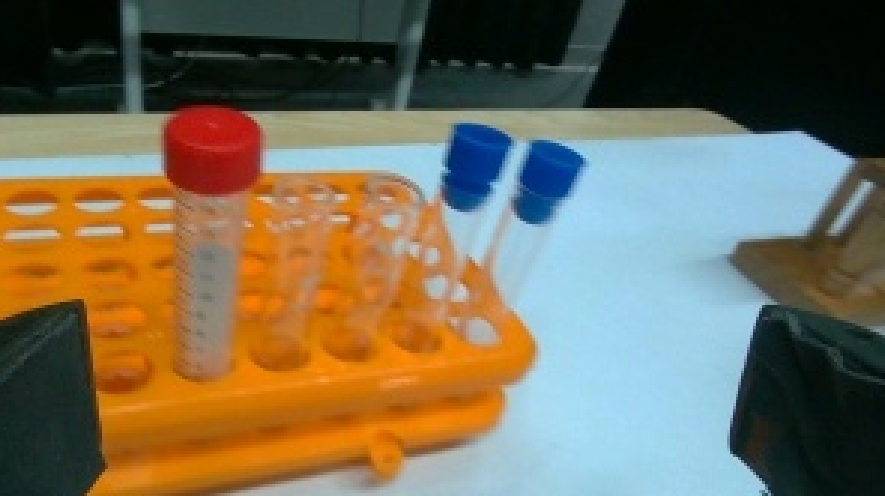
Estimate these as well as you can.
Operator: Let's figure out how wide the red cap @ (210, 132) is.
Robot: I'd put it at 2.0 cm.
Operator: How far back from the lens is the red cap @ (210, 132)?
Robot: 13.5 cm or so.
